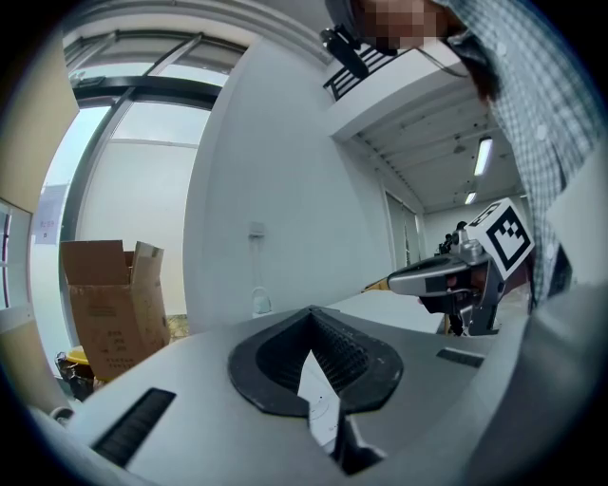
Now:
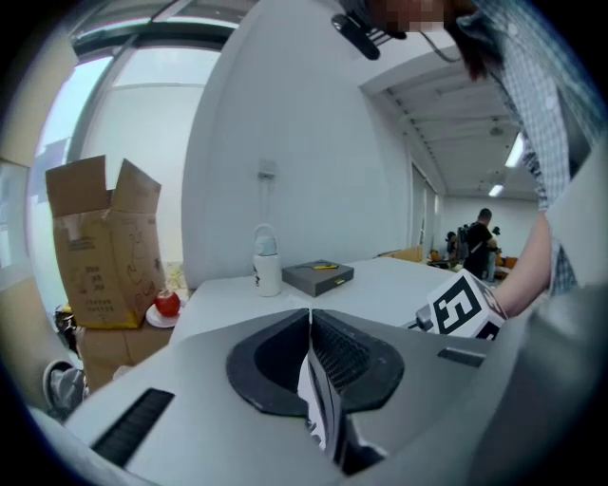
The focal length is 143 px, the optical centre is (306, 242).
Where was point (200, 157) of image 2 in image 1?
[197, 224]
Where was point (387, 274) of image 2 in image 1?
[371, 310]
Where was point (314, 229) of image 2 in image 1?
[302, 276]
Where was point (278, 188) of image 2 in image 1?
[267, 245]
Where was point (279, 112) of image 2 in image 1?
[262, 175]
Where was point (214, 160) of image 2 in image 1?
[209, 226]
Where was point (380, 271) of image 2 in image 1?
[365, 307]
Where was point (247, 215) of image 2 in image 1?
[242, 273]
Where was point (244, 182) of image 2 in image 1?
[237, 244]
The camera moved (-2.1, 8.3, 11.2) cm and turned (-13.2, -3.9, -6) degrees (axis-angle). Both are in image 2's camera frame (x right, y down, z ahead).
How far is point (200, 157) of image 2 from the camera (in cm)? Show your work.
Same point in image 1: (197, 224)
Lens distortion: too large to triangulate
Depth by eye ≈ 45.4 cm
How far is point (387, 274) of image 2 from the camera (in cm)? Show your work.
Same point in image 1: (371, 310)
Lens distortion: too large to triangulate
Depth by eye ≈ 62.1 cm
